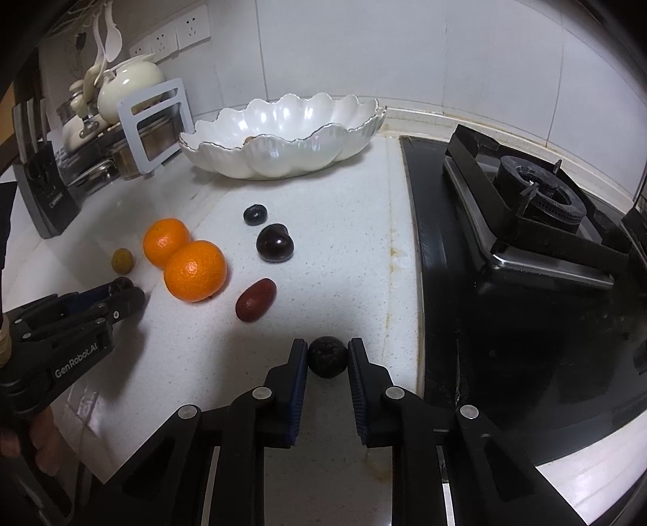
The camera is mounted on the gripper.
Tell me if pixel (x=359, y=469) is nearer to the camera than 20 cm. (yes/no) Yes.
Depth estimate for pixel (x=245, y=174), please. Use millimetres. Roughly 248 mm.
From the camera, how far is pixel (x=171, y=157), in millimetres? Roughly 399 mm.
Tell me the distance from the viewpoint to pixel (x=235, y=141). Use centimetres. Roughly 34.2 cm.
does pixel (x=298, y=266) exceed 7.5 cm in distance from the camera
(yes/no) Yes.
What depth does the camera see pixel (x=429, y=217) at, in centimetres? Roughly 21.1 cm.
